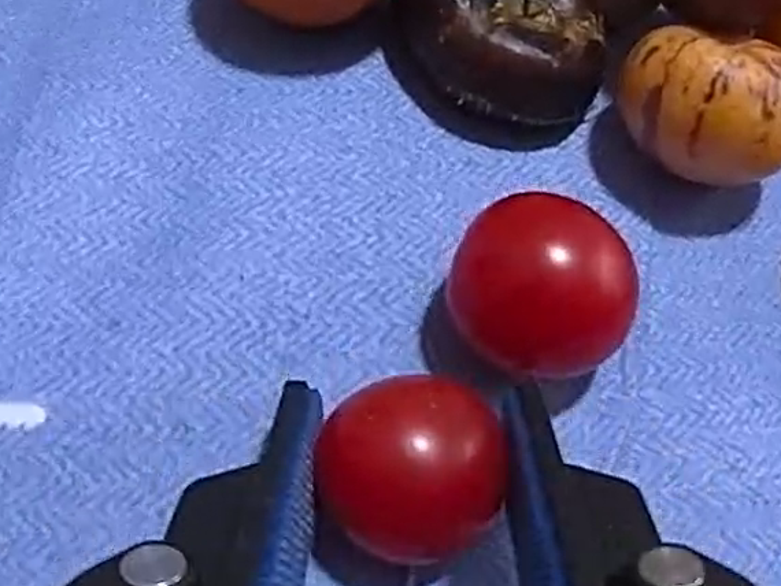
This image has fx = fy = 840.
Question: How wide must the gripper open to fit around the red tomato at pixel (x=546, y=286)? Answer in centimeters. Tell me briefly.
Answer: Width-wise, the red tomato at pixel (x=546, y=286) comes in at 3.0 centimeters.

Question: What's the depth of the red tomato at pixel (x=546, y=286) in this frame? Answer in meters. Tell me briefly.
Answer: The camera is separated from the red tomato at pixel (x=546, y=286) by 0.124 meters.

